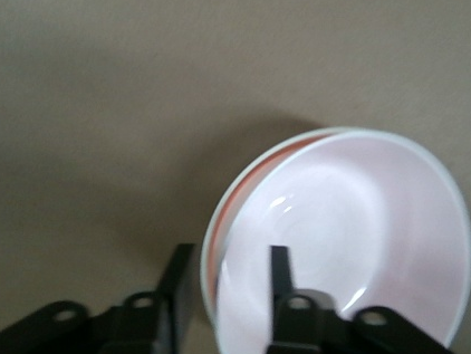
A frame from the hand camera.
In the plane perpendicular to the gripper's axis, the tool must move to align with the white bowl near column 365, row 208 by 62 mm to the right and 17 mm up.
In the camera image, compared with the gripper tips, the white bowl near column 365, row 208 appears higher.
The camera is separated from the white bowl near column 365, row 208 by 212 mm.
